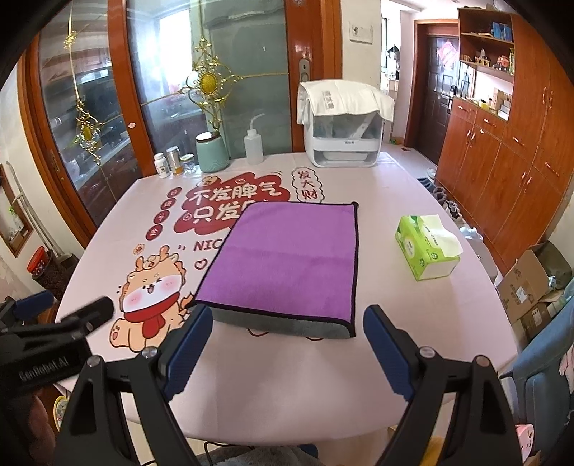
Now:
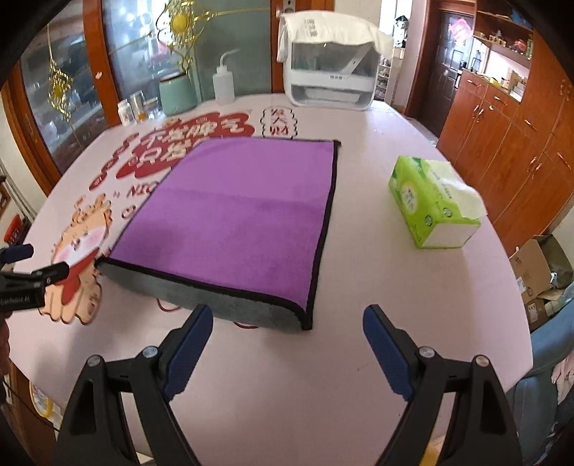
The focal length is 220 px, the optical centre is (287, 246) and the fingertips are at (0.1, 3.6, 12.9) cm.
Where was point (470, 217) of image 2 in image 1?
[451, 256]
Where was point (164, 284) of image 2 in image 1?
[255, 317]
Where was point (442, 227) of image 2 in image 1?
[431, 265]
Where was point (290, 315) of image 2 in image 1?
[343, 328]
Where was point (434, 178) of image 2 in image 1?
[426, 231]
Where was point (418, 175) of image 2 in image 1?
[414, 231]
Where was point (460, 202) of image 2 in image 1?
[443, 247]
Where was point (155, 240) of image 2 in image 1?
[236, 287]
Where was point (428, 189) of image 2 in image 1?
[421, 240]
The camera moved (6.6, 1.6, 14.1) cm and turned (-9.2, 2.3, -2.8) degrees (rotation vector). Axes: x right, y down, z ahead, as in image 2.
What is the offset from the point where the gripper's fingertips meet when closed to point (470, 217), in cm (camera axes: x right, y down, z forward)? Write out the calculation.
Match in image 1: (451, 256)
Lens distortion: large, but it has little effect on this depth
Without the rotation = (451, 256) rotated by (9.2, -2.3, 2.8) degrees = (438, 228)
Disparity in x = 438 - 470 = -32 px
Pixels from centre = 438 - 287 = 151 px
Depth = (focal length * move right - pixels from centre * move ahead) / disparity = (220 * 6.6 - 151 * 14.1) / (-32) = (1452 - 2129.1) / (-32) = -677.1 / (-32) = 21.2 cm
Right of the camera: about 23.9 cm
Down from the camera: about -3.8 cm
From the fingertips = (right, down, depth) - fingertips = (23.9, -3.8, 21.2) - (0.1, 3.6, 12.9) = (23.8, -7.4, 8.3) cm
Is that point where the fingertips would close? no
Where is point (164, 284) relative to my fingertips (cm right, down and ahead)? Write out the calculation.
Match in image 1: (255, 317)
Lens distortion: too large to triangulate
Depth: about 20.9 cm
Right of the camera: about -13.4 cm
Down from the camera: about 4.2 cm
From the fingertips = (right, down, depth) - fingertips = (-13.4, 4.2, 20.9) - (0.1, 3.6, 12.9) = (-13.5, 0.6, 8.0) cm
Is that point where the fingertips would close? no
